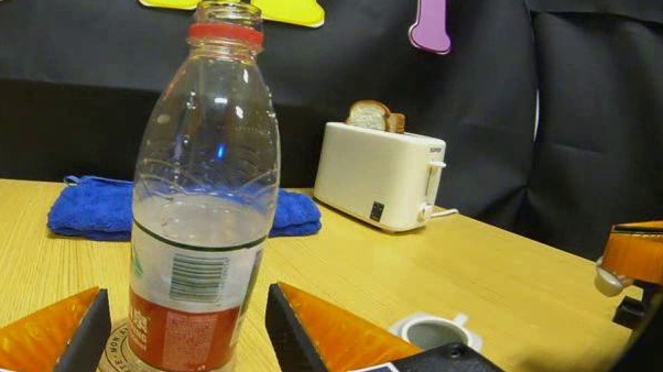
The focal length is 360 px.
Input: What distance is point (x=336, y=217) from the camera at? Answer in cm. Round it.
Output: The camera is 56 cm from point (x=336, y=217).
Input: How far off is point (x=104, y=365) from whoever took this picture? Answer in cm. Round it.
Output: Approximately 14 cm.
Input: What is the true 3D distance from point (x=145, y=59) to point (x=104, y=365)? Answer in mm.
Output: Around 470 mm.
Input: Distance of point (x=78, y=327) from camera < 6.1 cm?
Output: no
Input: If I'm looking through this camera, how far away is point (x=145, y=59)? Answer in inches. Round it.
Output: Roughly 17 in from the viewpoint.
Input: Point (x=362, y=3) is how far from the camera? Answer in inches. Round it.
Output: The depth is 24 in.
